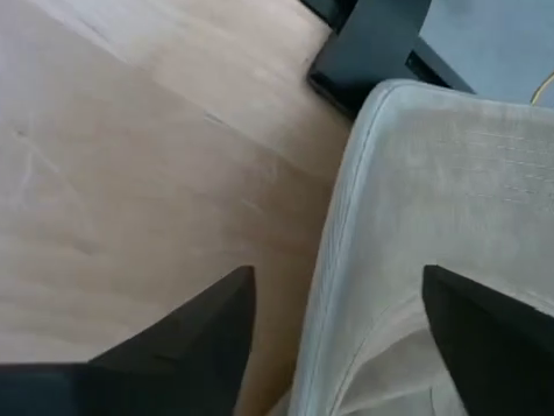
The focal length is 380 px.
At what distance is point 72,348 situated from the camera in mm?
107

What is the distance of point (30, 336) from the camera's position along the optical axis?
102 mm

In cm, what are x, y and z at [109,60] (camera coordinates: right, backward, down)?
(-4.2, -9.7, -3.7)

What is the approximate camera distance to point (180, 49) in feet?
0.338

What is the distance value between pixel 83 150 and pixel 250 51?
53 mm

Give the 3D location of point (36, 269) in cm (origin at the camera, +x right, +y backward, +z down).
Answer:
(-6.1, -10.0, 1.6)

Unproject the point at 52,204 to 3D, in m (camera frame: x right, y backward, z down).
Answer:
(-0.056, -0.098, -0.001)

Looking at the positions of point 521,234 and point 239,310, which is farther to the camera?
point 521,234

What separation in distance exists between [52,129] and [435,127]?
0.348 ft

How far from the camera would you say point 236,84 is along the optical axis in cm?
11.1

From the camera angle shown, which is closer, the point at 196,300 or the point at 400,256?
the point at 196,300

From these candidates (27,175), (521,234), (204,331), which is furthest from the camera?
(521,234)

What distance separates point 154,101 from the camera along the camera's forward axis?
4.04 inches

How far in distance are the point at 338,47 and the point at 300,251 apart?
6.7 centimetres

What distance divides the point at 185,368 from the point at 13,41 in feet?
0.271

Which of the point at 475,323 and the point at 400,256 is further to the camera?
the point at 400,256

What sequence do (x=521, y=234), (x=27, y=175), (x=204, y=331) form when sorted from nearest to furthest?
(x=204, y=331) < (x=27, y=175) < (x=521, y=234)

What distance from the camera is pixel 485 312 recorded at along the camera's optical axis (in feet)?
0.236

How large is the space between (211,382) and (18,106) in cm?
7.7

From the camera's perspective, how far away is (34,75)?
0.300ft

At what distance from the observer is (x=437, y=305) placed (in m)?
0.094

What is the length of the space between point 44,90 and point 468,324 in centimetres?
11.1

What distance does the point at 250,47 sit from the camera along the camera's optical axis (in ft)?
0.364
